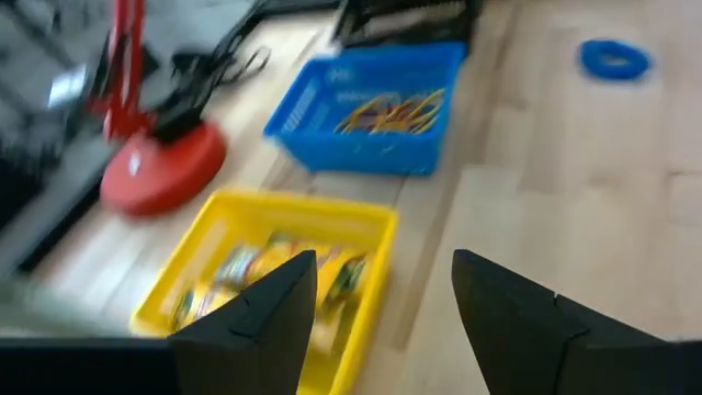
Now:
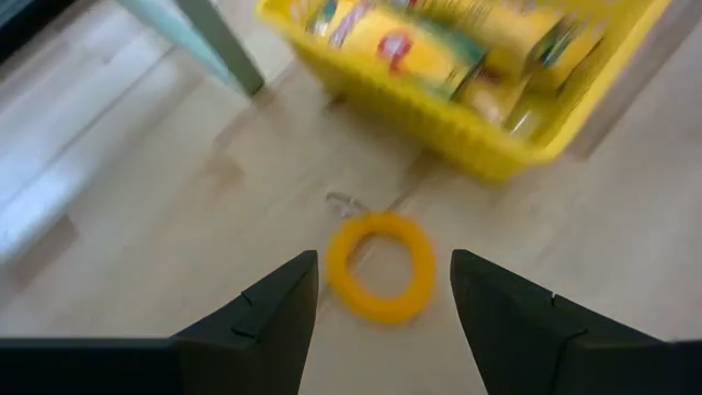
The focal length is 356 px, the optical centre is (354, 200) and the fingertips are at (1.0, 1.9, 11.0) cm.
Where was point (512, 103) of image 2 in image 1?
[335, 327]
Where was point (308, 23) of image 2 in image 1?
[174, 319]
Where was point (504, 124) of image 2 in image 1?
[333, 346]
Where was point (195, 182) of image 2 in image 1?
out of view
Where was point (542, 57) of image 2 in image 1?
[344, 286]
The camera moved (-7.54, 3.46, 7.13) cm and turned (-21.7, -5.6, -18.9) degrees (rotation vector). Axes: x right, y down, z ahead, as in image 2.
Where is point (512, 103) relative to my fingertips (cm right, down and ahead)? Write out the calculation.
Same point in image 1: (335, 327)
Lens distortion: small
Without the rotation = (335, 327) rotated by (21.7, 5.6, 18.9) degrees = (353, 183)
Parallax in x = 353 - 512 = -159 px
Pixels from centre = 353 - 354 = -1 px
Depth = (focal length * move right - pixels from centre * move ahead) / parallax = (356 * (-7.54) - (-1) * 7.13) / (-159) = (-2684.24 - (-7.13)) / (-159) = -2677.11 / (-159) = 16.8 cm
Right of the camera = (x - centre x) * depth / focal length = (512 - 354) * 16.8 / 356 = 7.5 cm
Down from the camera = (y - centre y) * depth / focal length = (103 - 200) * 16.8 / 356 = -4.6 cm
Offset = (right, down, depth) - fingertips = (7.5, -4.6, 16.8) - (1.0, 1.9, 11.0) = (6.5, -6.5, 5.8) cm
Is that point where the fingertips would close? no
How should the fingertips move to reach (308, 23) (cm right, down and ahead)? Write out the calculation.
Same point in image 1: (174, 319)
Lens distortion: small
Without the rotation = (174, 319) rotated by (21.7, 5.6, 18.9) degrees = (214, 126)
Parallax in y = 126 - 23 = 103 px
Pixels from centre = 126 - 200 = -74 px
Depth = (focal length * move down - pixels from centre * move ahead) / parallax = (356 * 3.46 - (-74) * 7.13) / 103 = (1231.76 - (-527.62)) / 103 = 1759.38 / 103 = 17.1 cm
Right of the camera = (x - centre x) * depth / focal length = (308 - 354) * 17.1 / 356 = -2.2 cm
Down from the camera = (y - centre y) * depth / focal length = (23 - 200) * 17.1 / 356 = -8.5 cm
Offset = (right, down, depth) - fingertips = (-2.2, -8.5, 17.1) - (1.0, 1.9, 11.0) = (-3.2, -10.4, 6.1) cm
Is that point where the fingertips would close? no
